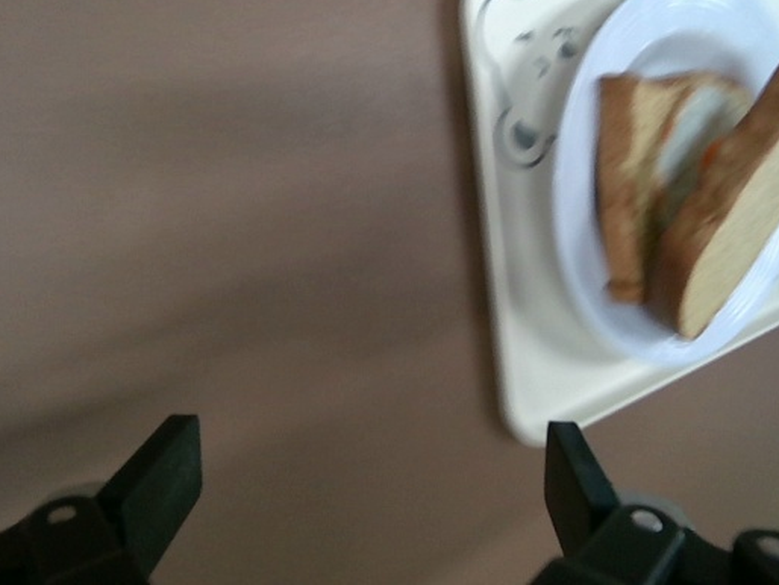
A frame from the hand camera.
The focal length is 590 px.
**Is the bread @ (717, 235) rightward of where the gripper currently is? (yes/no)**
yes

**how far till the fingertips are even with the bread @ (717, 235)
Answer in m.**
0.129 m

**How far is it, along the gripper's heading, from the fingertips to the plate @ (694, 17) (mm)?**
203 mm

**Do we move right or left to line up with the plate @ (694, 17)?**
right

